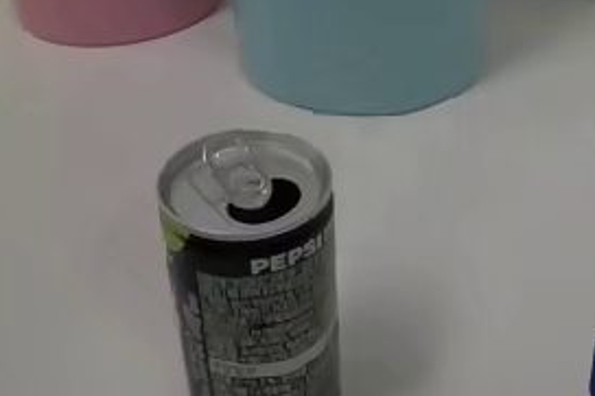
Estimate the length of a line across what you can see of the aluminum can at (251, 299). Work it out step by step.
True size ≈ 4.9 cm
Edge pixels: (175, 302), (334, 296)
Apparent size = √((334 − 175)² + (302 − 296)²) = 159 px
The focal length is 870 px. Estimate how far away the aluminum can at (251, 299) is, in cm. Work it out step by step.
Depth = focal length × true size ÷ apparent size = 870 × 4.9 ÷ 159 = 26.8 cm
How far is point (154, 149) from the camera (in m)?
0.45
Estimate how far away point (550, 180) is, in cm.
41.2
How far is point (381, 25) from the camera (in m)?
0.44
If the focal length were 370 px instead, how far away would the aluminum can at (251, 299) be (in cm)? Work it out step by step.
Depth = focal length × true size ÷ apparent size = 370 × 4.9 ÷ 159 = 11.4 cm
